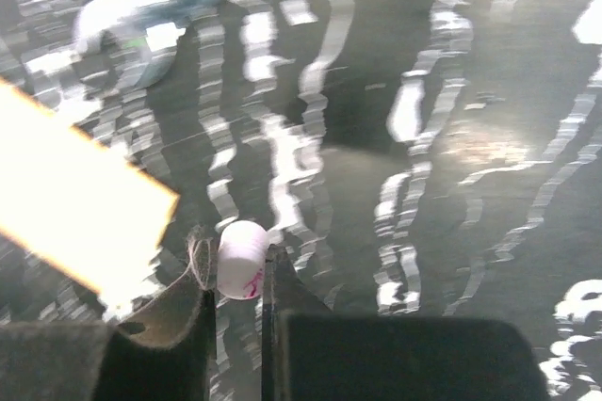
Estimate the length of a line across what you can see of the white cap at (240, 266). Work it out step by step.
Physical span ≈ 2.8 cm
Edge pixels: (236, 298), (247, 222)
Apparent span = √((247 - 236)² + (298 - 222)²) = 77 px
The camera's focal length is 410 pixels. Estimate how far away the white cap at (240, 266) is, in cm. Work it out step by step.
Distance from the camera = focal length · physical span / apparent span = 410 · 2.8 / 77 = 14.9 cm
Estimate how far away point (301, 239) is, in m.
0.229
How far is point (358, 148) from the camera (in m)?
0.194
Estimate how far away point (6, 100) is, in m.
0.243
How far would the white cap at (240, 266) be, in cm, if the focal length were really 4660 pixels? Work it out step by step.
Distance from the camera = focal length · physical span / apparent span = 4660 · 2.8 / 77 = 169.5 cm
